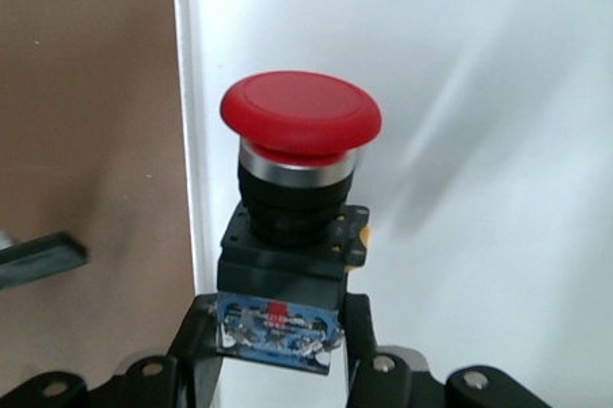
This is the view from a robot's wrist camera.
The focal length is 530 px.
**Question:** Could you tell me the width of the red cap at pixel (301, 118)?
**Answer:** 3.9 cm

